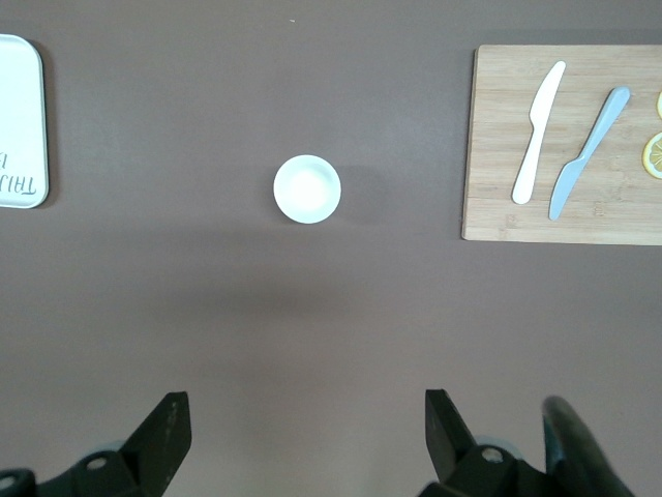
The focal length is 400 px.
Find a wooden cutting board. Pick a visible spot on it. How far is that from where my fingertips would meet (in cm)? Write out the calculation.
Where the fingertips would meet: at (306, 396), depth ≈ 16.4 cm
Wooden cutting board: at (614, 201), depth ≈ 50.0 cm
Ahead = object depth - fingertip depth = 50.0 - 16.4 = 33.6 cm
Right of the fingertips ≈ 36.6 cm
Down from the fingertips ≈ -12.1 cm
Straight-line distance = sqrt(ahead^2 + right^2 + down^2) = sqrt(33.6^2 + 36.6^2 + (-12.1)^2) = 51.1 cm
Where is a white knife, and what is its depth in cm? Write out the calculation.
Pixel: (541, 108)
Opposite edges: (517, 203), (554, 65)
Size in pixels = sqrt((554 - 517)^2 + (203 - 65)^2) = 143 px
Actual size ≈ 16.8 cm
Depth = focal length * actual size / size in pixels = 400 * 16.8 / 143 = 47.0 cm
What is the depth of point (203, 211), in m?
0.544
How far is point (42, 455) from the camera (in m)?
0.623
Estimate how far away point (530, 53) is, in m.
0.474
